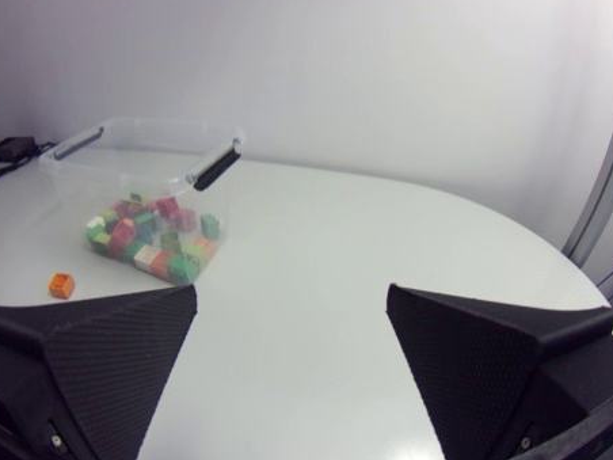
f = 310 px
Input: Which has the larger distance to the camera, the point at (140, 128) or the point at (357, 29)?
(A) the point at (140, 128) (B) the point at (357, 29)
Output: (B) the point at (357, 29)
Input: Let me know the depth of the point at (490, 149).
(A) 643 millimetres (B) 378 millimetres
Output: (A) 643 millimetres
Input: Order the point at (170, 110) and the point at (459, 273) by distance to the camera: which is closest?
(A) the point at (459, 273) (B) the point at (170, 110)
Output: (A) the point at (459, 273)
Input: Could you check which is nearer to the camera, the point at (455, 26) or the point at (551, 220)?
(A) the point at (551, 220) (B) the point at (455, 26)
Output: (B) the point at (455, 26)
